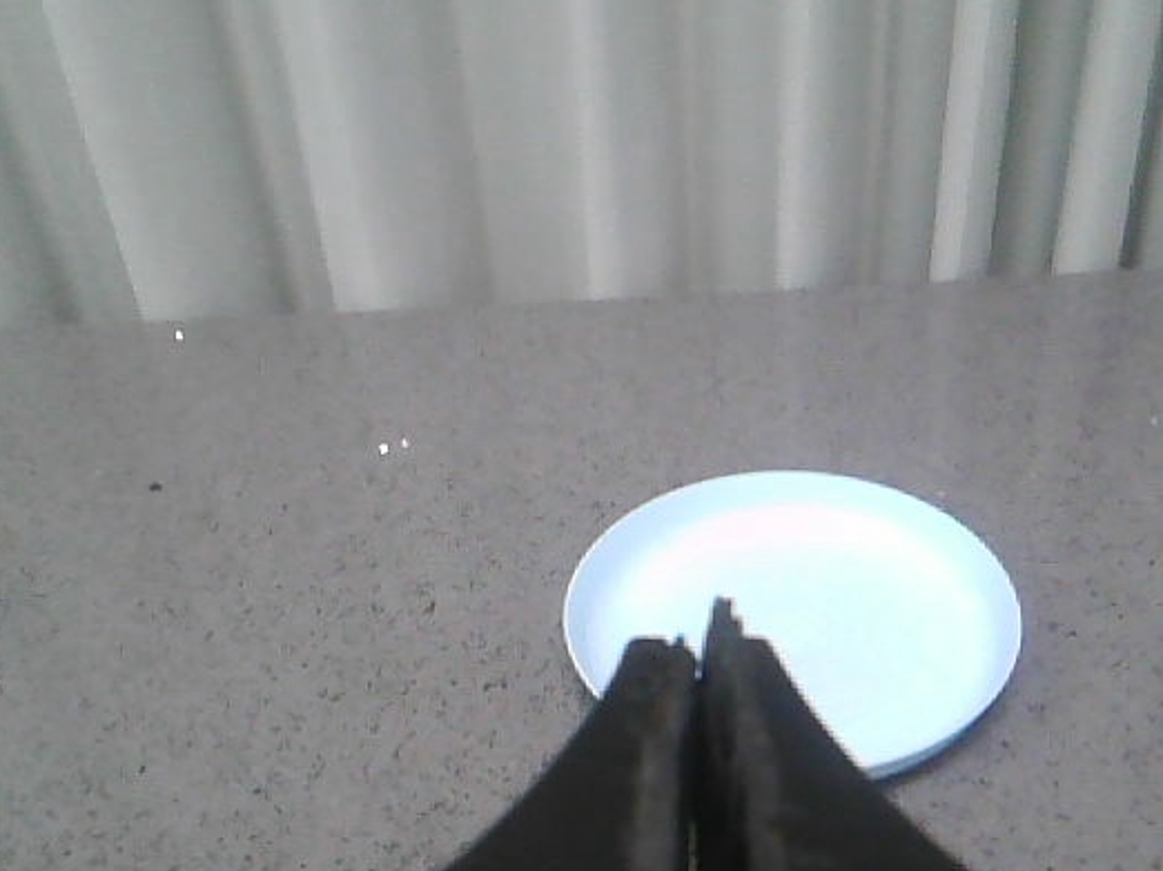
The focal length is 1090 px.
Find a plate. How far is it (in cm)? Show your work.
Location: (883, 604)
Edges: (592, 545), (1011, 669)
Size in pixels = √((1011 - 592)² + (669 - 545)²) = 437 px
Real size ≈ 18.3 cm
Depth = focal length × real size / size in pixels = 1090 × 18.3 / 437 = 45.6 cm
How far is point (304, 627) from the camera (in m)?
0.48
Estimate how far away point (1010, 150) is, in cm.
73.6
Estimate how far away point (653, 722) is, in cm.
9.8
